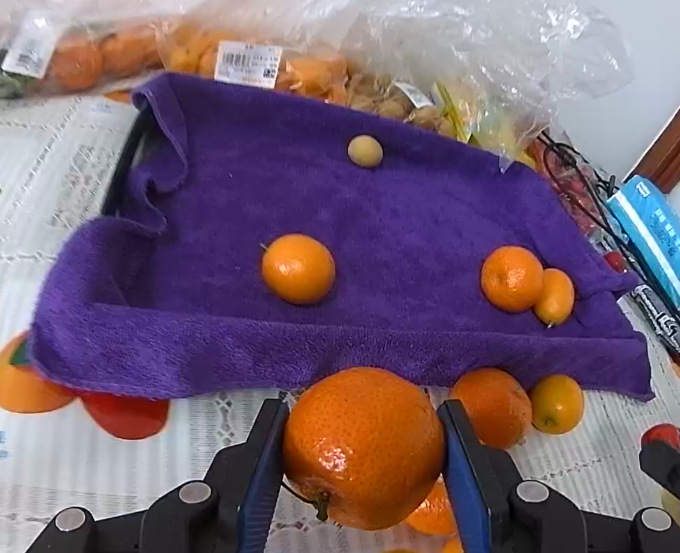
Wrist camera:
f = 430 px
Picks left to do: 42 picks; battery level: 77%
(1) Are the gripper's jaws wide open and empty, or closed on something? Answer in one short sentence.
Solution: The gripper is closed on an orange fruit.
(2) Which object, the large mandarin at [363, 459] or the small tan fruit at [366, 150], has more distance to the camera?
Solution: the small tan fruit
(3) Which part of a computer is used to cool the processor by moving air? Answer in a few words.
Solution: The cooling fan
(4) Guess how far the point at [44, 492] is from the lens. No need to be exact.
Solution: around 11 centimeters
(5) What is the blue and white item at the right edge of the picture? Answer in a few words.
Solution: A blue plastic-wrapped pack
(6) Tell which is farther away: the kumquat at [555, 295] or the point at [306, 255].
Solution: the kumquat at [555, 295]
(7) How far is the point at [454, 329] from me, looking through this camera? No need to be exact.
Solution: around 24 centimeters
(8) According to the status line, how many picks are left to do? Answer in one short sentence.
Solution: There are 42 picks left to do.
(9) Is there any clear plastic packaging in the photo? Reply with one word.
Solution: Yes
